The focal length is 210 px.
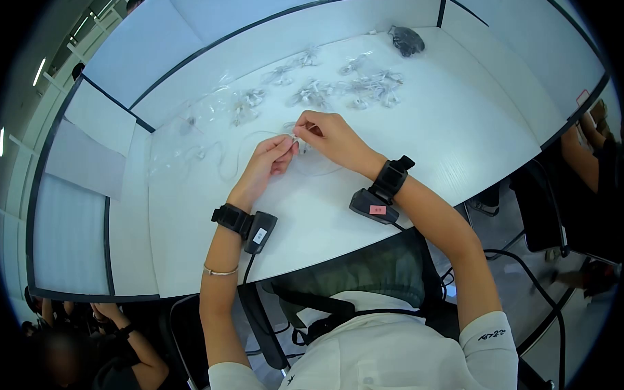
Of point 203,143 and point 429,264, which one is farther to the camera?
point 429,264

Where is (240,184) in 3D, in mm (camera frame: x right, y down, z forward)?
(-108, -16, 306)

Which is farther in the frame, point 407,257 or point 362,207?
point 407,257

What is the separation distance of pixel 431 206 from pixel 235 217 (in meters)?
0.279

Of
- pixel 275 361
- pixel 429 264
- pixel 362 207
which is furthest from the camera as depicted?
pixel 429 264

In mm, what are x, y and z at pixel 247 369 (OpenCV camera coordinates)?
(-85, 231, 195)

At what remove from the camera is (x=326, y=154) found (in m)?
0.291

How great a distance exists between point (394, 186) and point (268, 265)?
22.8 cm

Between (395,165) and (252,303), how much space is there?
36.5cm

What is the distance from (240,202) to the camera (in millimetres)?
304

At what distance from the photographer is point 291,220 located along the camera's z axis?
13.40 inches

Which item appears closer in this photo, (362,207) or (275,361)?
(362,207)

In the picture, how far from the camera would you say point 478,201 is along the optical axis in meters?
0.710

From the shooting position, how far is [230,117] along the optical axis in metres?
0.415

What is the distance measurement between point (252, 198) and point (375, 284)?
0.282 meters

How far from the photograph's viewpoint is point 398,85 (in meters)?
0.365

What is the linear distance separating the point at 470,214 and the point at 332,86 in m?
0.848

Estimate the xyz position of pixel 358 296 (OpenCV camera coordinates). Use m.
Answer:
(0.089, 0.194, 0.360)

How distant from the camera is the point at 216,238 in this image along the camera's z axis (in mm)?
299

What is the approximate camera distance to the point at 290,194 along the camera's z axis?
351 millimetres

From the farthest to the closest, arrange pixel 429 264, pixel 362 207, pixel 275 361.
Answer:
1. pixel 429 264
2. pixel 275 361
3. pixel 362 207

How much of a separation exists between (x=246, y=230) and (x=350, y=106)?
0.946 ft

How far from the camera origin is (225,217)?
293mm
